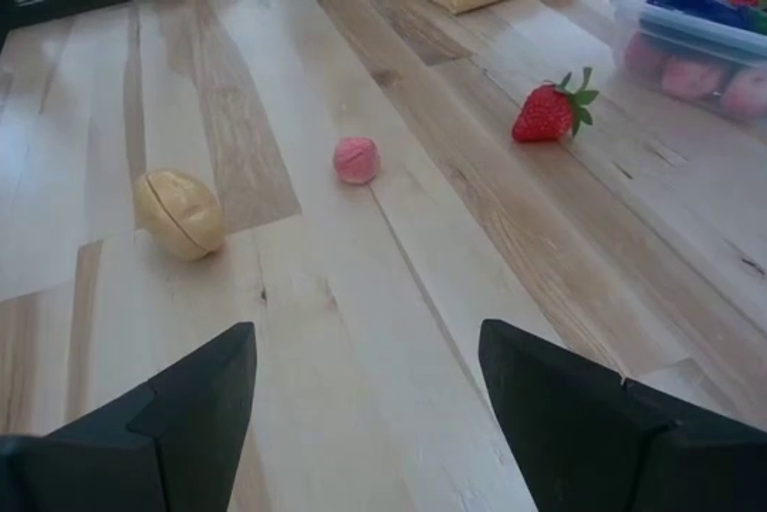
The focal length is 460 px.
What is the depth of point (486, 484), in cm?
17.1
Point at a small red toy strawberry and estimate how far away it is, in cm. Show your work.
Location: (553, 114)
Edge pixels: (545, 83), (562, 133)
Span in the image = sqrt((562 - 545)^2 + (133 - 83)^2) = 53 px
Physical span: about 3.1 cm
Distance = focal length * physical span / span in the image = 460 * 3.1 / 53 = 26.9 cm
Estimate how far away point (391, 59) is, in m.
0.372
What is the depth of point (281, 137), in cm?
32.2
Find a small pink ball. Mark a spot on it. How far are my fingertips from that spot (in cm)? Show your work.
Where the fingertips would meet: at (369, 338), depth: about 10.9 cm
Small pink ball: at (357, 158), depth: about 27.1 cm
Ahead = object depth - fingertip depth = 27.1 - 10.9 = 16.2 cm
Right of the fingertips: about 0.9 cm
Down from the fingertips: about -7.8 cm
Total distance = sqrt(ahead^2 + right^2 + down^2) = sqrt(16.2^2 + 0.9^2 + (-7.8)^2) = 18.0 cm
